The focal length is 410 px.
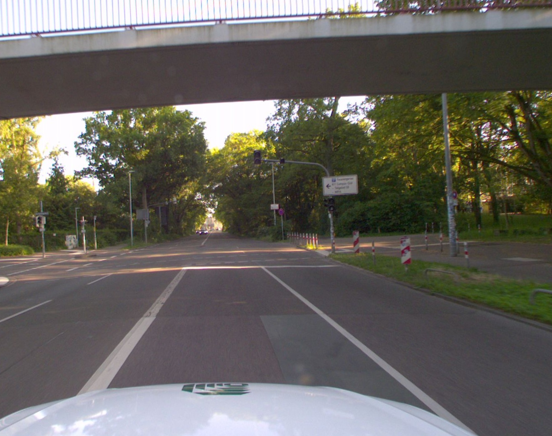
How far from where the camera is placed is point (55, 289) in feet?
38.3

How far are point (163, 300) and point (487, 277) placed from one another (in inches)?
319

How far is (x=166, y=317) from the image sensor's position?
263 inches

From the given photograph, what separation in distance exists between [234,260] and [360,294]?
1019 centimetres

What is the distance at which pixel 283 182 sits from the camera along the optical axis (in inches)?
2251

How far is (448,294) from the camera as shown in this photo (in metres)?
9.41

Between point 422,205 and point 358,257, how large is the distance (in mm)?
22745

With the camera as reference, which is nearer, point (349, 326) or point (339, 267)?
point (349, 326)

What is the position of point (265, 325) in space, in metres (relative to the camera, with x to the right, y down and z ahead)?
(-0.21, 1.65, 6.37)

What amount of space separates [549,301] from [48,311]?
9408mm

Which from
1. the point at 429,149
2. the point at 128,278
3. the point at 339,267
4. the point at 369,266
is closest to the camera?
the point at 128,278

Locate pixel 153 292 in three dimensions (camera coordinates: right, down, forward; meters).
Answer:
(-3.07, 1.82, 9.70)

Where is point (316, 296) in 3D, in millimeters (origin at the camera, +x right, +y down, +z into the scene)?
(810, 1709, 9197)

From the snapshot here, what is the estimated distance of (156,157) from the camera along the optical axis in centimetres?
5361

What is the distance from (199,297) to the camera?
8.84m

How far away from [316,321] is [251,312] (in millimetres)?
1262

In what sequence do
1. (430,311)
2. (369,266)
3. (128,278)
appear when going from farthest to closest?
(369,266) > (128,278) > (430,311)

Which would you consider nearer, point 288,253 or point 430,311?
point 430,311

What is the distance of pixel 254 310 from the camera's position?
7.49 meters

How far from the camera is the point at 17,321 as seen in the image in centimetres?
697

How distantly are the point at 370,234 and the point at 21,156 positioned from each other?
35.7 m

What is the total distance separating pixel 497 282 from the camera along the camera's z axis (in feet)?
33.0

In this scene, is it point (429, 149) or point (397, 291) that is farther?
point (429, 149)
